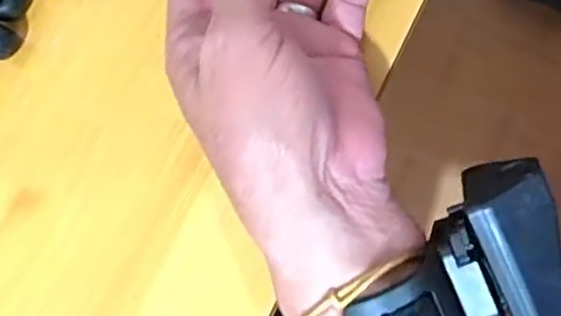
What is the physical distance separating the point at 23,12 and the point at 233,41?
13.1 centimetres

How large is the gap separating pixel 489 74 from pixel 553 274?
528 mm

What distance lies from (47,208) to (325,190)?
13.4cm

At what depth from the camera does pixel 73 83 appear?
0.963ft

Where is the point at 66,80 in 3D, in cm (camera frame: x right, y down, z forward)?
(-8.9, -3.4, 29.4)

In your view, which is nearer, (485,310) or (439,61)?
(485,310)

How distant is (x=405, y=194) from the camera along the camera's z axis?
76.0 cm

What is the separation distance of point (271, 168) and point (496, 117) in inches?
22.18

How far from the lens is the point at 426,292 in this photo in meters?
0.21

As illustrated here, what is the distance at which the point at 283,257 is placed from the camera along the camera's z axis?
8.35 inches

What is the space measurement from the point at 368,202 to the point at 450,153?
21.45 inches

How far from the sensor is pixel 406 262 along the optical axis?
217 millimetres

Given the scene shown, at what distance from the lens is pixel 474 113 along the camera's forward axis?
0.71 meters

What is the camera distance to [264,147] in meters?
0.20

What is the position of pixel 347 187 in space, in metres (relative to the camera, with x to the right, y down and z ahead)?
(0.022, 0.009, 0.215)

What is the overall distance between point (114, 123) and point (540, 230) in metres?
0.18

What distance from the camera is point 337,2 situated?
0.26 m

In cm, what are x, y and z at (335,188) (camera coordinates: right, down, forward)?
(1.8, 1.0, 21.3)

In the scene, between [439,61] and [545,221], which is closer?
[545,221]

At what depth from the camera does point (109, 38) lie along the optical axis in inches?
11.60
